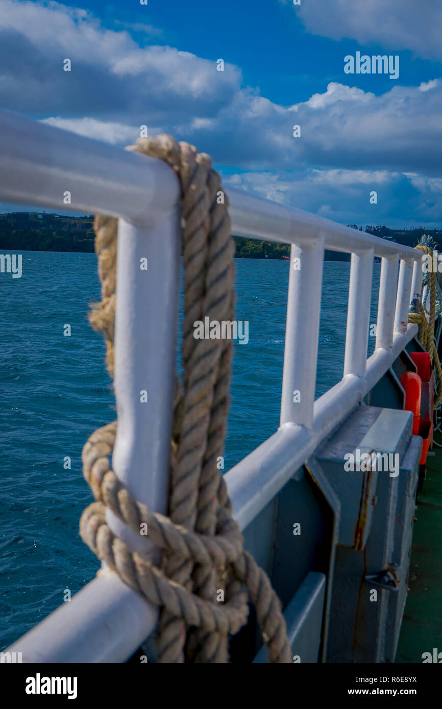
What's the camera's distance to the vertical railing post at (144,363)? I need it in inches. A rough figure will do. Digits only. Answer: 39
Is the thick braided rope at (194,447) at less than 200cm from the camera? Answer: yes
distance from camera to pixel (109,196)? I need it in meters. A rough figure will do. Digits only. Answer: 0.90
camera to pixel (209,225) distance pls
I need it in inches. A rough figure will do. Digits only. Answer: 40
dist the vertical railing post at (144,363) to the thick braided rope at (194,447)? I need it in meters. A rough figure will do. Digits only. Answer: 0.10
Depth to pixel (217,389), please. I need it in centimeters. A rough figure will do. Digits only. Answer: 104
